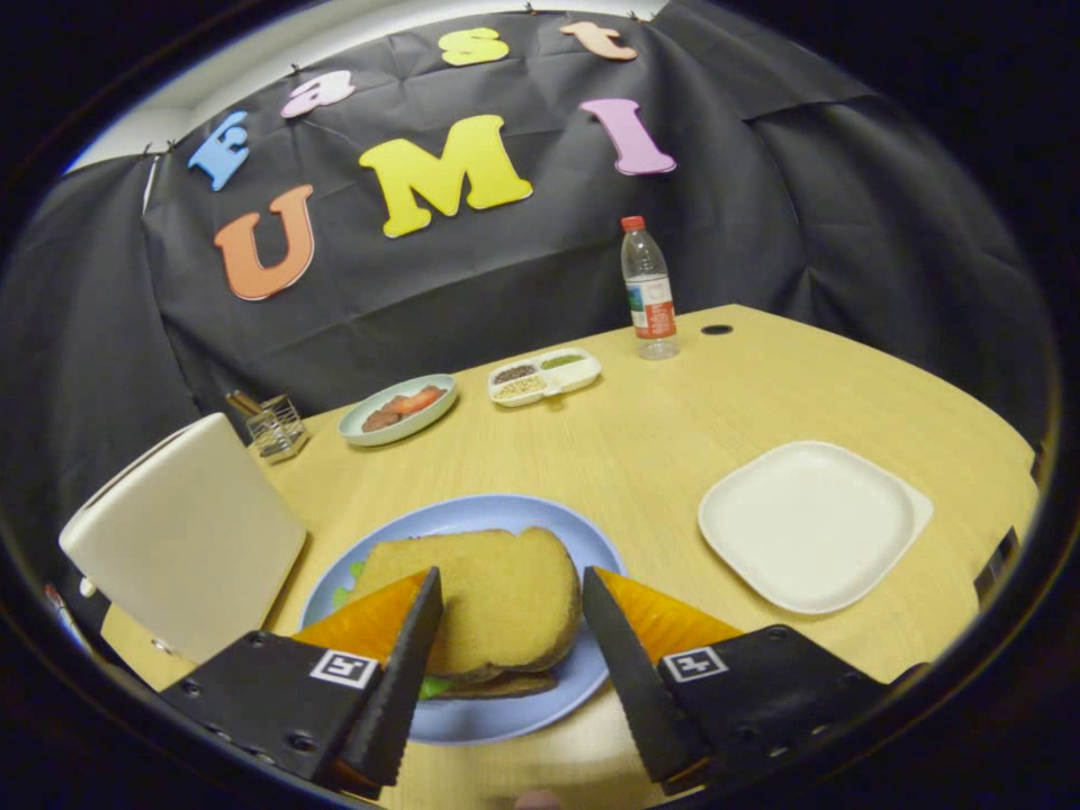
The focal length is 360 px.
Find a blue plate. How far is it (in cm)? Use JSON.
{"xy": [511, 515], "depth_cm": 24.9}
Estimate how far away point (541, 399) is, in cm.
49.0
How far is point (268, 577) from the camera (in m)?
0.205
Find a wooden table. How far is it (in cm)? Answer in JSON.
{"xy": [646, 439], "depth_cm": 31.6}
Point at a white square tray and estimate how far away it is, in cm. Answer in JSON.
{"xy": [809, 523], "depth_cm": 15.4}
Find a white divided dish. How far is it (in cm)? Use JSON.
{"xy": [545, 375], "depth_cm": 53.0}
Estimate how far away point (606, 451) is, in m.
0.317
